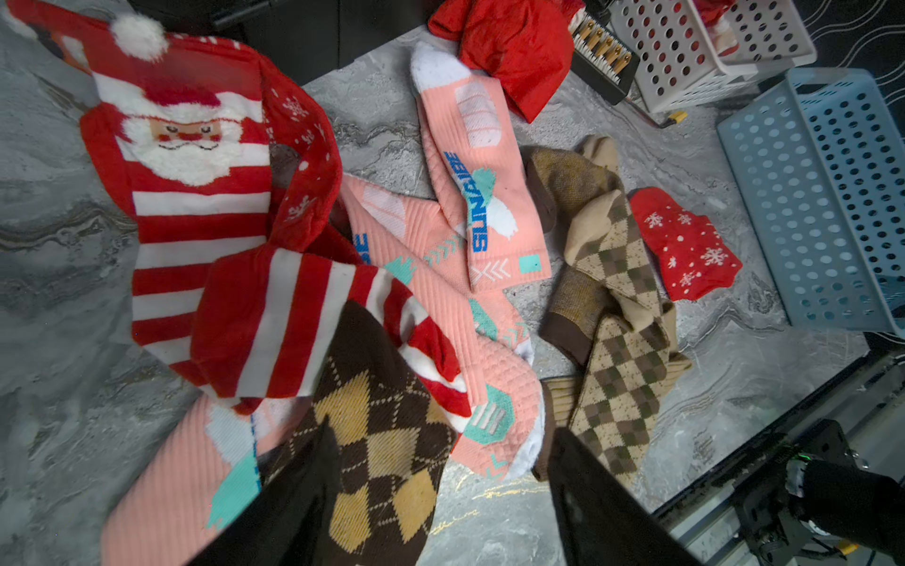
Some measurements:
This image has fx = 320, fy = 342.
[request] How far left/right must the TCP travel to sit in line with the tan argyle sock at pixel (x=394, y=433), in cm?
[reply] left by 2.9
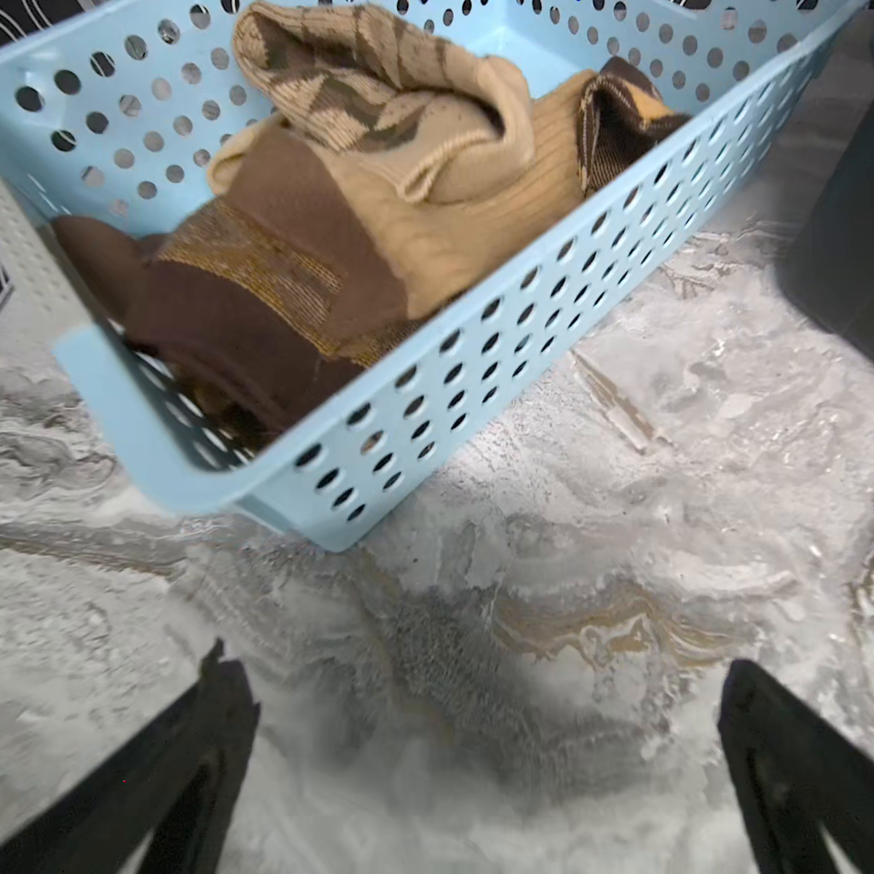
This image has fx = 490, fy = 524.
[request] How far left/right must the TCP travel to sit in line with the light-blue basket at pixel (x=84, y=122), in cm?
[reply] left by 16.9
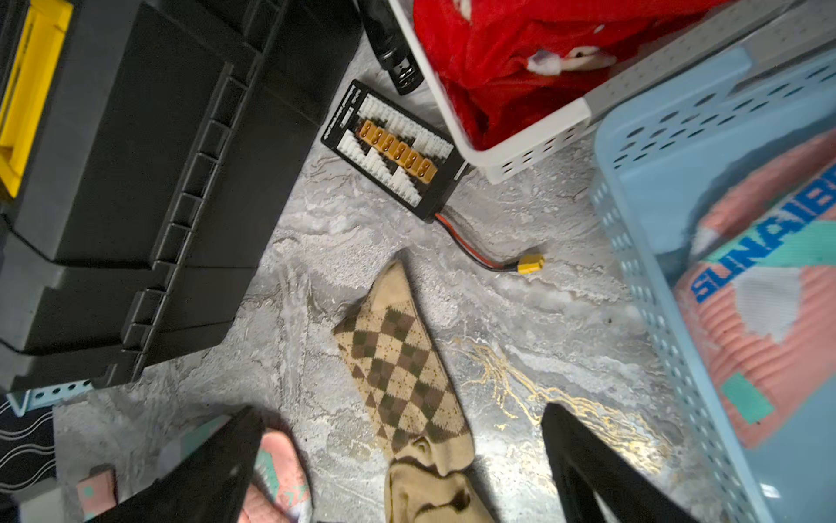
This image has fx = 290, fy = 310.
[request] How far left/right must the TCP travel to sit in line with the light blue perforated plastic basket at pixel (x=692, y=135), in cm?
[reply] right by 17.5
